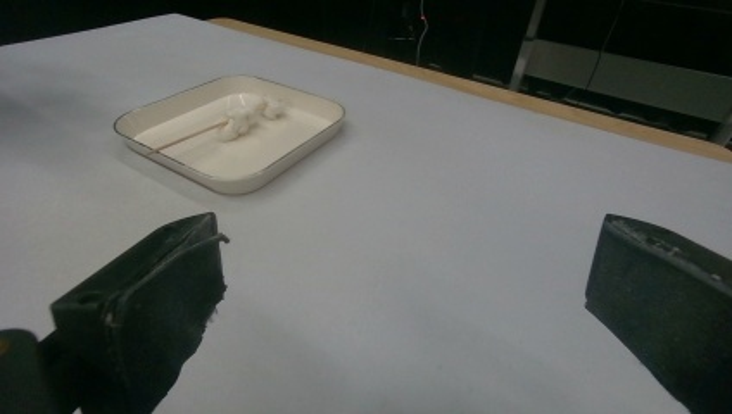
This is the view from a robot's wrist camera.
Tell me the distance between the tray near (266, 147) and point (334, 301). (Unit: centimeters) around 16.4 centimeters
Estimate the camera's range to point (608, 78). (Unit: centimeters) around 143.3 centimeters
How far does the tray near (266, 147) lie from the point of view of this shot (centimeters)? around 31.3 centimeters
